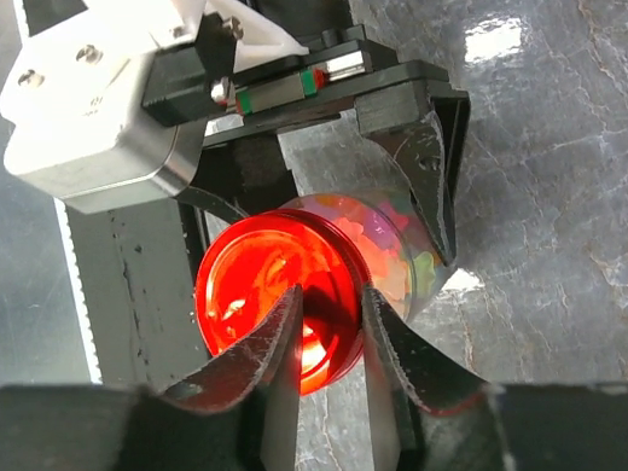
For the spot at [220, 359] and the spot at [46, 440], whose distance to the camera is larger?
[1] the spot at [220, 359]
[2] the spot at [46, 440]
Answer: 1
Which is further into the scene, the spot at [185, 166] or the spot at [77, 307]?
[1] the spot at [77, 307]
[2] the spot at [185, 166]
Answer: 1
What's the depth to the spot at [211, 162]?
[1] 12 cm
[2] 20 cm
Answer: 2
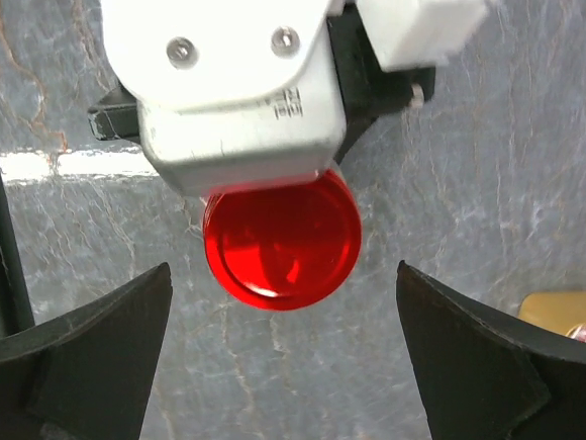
For the spot at [8, 92] and the spot at [263, 183], whose distance to the camera is larger?
[1] the spot at [8, 92]
[2] the spot at [263, 183]
Answer: 1
Which is further into the scene, the spot at [135, 286] or the spot at [166, 42]?
[1] the spot at [166, 42]
[2] the spot at [135, 286]
Answer: 2
What's the depth to the spot at [13, 400]?
[1] 6 cm
[2] 13 cm
[3] 3 cm
Answer: 1
